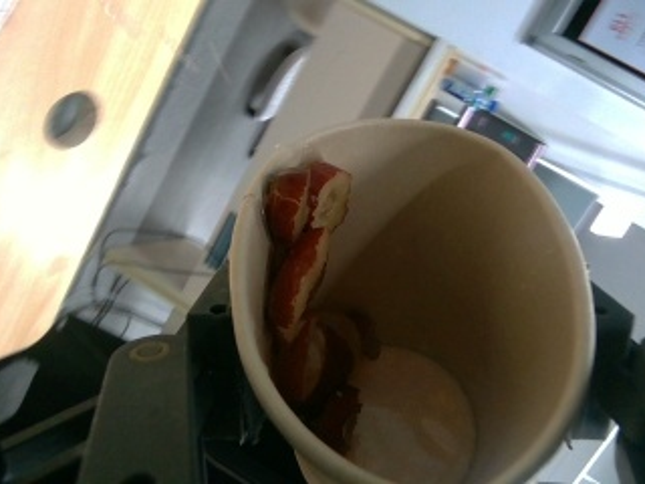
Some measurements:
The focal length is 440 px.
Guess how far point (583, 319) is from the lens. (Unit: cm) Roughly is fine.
Close to 7 centimetres.
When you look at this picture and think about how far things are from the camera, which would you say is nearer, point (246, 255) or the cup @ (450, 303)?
The nearer one is point (246, 255).
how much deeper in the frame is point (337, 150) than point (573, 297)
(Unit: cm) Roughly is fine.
2 centimetres farther.
